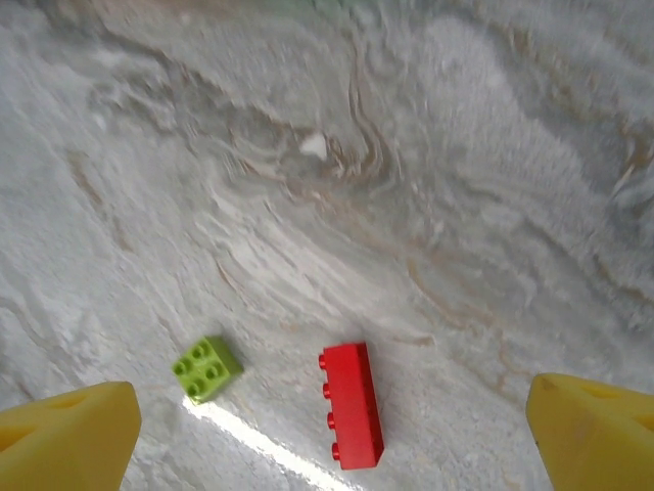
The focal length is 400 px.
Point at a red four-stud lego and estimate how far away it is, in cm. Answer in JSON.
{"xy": [351, 404], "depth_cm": 21.3}
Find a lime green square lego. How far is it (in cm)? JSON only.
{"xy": [207, 366], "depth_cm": 24.9}
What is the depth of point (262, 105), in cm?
30.4
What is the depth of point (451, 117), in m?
0.264
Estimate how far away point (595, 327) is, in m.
0.218
